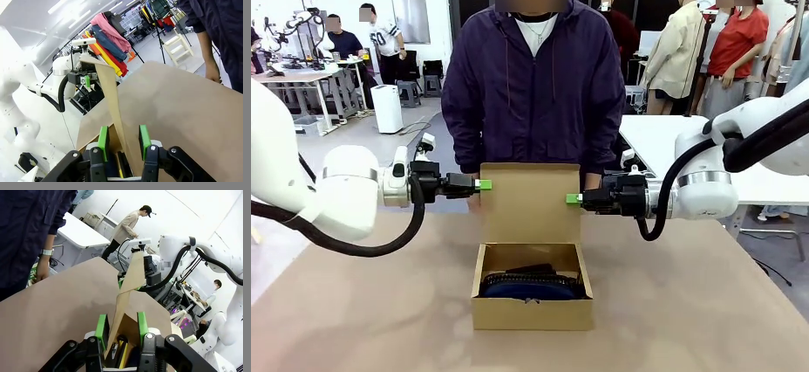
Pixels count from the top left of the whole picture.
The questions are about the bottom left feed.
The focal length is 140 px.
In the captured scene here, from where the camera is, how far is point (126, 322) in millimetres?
412

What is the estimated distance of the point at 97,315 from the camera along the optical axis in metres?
0.449

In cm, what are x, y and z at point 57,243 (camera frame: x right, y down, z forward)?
(-117.8, -73.3, 229.8)

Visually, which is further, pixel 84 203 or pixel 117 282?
pixel 84 203

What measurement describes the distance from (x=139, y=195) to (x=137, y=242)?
373.4 cm

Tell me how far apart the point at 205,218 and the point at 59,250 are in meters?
3.708

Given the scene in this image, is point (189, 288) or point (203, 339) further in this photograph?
point (189, 288)

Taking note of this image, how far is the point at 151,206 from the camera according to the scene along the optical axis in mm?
3362

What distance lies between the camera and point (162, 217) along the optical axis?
339.1 centimetres

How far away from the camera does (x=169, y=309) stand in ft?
8.098

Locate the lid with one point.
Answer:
(129, 285)

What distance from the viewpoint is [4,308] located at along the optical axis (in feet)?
0.801

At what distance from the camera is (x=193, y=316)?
269.1 centimetres

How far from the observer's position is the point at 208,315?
2.850 m

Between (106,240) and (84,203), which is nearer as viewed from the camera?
(106,240)

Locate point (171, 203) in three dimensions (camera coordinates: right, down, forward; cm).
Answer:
(138.1, -220.0, 318.9)

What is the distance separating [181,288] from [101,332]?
2.514 metres

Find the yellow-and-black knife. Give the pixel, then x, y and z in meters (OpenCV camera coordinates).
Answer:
(122, 357), at (0.002, 0.207, 0.348)

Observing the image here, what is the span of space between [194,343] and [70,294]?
0.765 m
